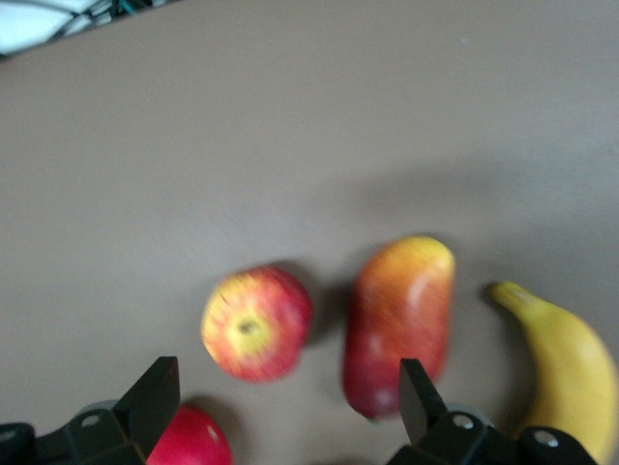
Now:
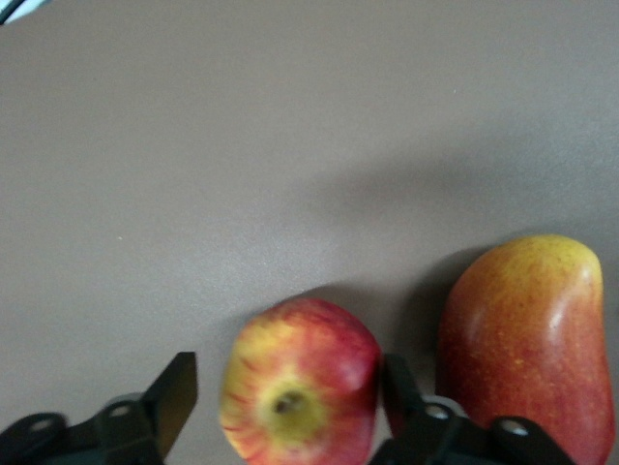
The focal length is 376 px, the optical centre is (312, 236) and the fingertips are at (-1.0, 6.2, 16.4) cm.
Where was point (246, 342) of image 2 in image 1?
[224, 288]
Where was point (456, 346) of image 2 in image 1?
[357, 304]
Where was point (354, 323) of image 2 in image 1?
[297, 285]
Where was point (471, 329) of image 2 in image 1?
[366, 293]
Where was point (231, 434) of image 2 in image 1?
[210, 346]
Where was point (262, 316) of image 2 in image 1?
[237, 274]
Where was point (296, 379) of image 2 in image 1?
[255, 313]
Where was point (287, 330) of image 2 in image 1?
[253, 284]
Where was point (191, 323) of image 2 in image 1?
[183, 277]
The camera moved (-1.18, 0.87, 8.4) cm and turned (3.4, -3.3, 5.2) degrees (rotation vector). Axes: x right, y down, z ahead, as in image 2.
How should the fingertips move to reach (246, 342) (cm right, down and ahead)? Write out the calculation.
Same point in image 1: (224, 288)
Lens distortion: small
Corrected for the turn = (224, 288) rotated by (-3.4, 3.3, -5.2) degrees = (252, 317)
Disparity in y = 317 - 342 = -25 px
Pixels from centre = 317 - 236 = 81 px
Depth = (focal length * move down - pixels from centre * move ahead) / disparity = (376 * 0.87 - 81 * 8.4) / (-25) = (327.12 - 680.4) / (-25) = -353.28 / (-25) = 14.1 cm
Right of the camera = (x - centre x) * depth / focal length = (246 - 312) * 14.1 / 376 = -2.5 cm
Down from the camera = (y - centre y) * depth / focal length = (342 - 236) * 14.1 / 376 = 4.0 cm
From the fingertips = (right, down, depth) - fingertips = (-2.5, 4.0, 14.1) - (-1.0, 6.2, 16.4) = (-1.5, -2.2, -2.3) cm
Between the fingers? no
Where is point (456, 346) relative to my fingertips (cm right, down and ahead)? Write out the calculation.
Same point in image 1: (357, 304)
Lens distortion: small
Corrected for the turn = (357, 304) rotated by (-3.4, 3.3, -5.2) degrees = (387, 323)
Disparity in x = 387 - 456 = -69 px
Pixels from centre = 387 - 312 = 75 px
Depth = (focal length * move right - pixels from centre * move ahead) / disparity = (376 * (-1.18) - 75 * 8.4) / (-69) = (-443.68 - 630) / (-69) = -1073.68 / (-69) = 15.6 cm
Right of the camera = (x - centre x) * depth / focal length = (456 - 312) * 15.6 / 376 = 6.0 cm
Down from the camera = (y - centre y) * depth / focal length = (346 - 236) * 15.6 / 376 = 4.6 cm
From the fingertips = (right, down, depth) - fingertips = (6.0, 4.6, 15.6) - (-1.0, 6.2, 16.4) = (7.0, -1.6, -0.8) cm
Between the fingers? no
